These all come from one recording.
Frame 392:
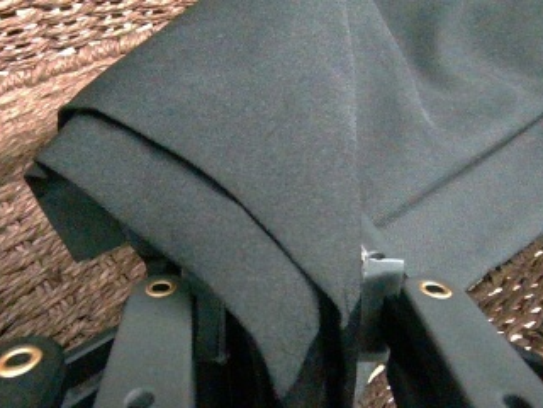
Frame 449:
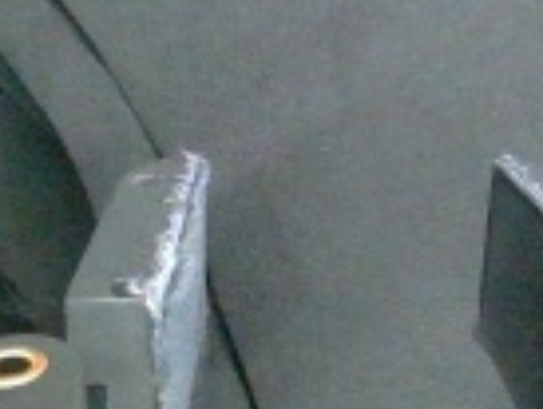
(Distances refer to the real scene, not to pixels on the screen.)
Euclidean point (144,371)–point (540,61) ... 14.4 cm
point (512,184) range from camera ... 9.2 cm
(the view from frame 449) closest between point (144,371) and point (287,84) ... point (144,371)
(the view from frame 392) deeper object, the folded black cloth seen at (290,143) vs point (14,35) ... point (14,35)
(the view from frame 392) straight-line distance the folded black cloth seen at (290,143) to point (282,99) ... 1.1 cm
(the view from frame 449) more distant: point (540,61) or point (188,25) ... point (540,61)
